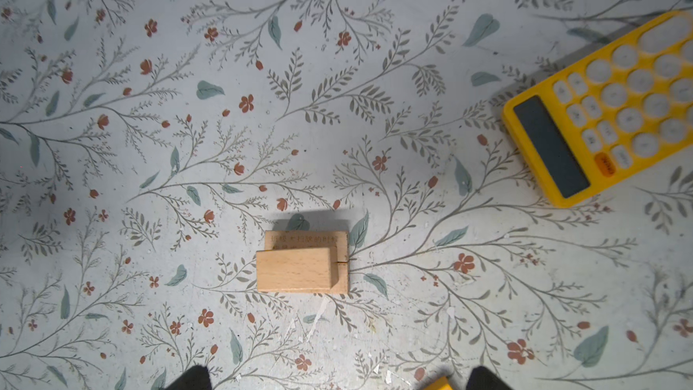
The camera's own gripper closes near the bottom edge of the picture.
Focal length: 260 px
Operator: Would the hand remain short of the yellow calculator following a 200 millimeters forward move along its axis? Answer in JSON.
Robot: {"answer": false}
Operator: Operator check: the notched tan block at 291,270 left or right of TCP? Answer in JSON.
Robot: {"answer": "left"}
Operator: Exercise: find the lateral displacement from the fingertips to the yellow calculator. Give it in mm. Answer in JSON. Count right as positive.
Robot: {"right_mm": 218}
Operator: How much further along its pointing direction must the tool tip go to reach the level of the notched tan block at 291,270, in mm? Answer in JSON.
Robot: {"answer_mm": 104}
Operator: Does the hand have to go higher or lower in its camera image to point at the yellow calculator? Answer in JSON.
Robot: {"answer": "up"}
